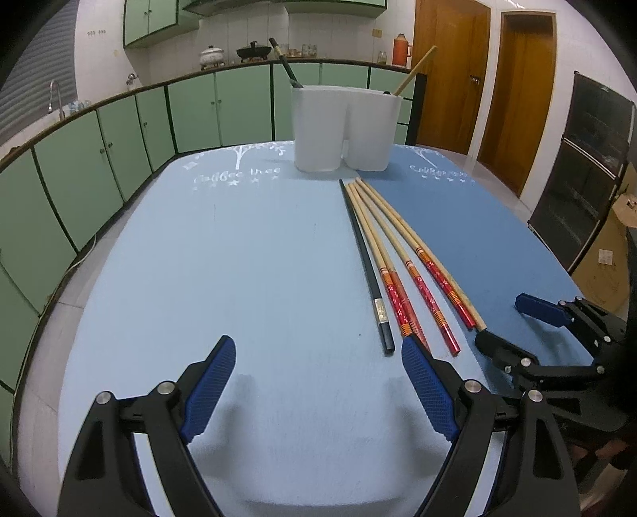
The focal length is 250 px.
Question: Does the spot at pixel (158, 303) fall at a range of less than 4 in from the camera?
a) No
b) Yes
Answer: a

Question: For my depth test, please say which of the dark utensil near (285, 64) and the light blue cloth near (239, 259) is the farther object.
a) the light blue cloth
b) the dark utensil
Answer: b

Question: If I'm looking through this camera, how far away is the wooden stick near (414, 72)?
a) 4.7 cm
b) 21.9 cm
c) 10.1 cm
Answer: b

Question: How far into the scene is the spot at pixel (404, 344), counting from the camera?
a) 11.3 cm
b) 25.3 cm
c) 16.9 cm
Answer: a

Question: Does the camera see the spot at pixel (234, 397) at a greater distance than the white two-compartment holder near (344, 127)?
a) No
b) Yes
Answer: a

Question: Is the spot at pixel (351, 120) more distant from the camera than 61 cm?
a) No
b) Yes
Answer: a

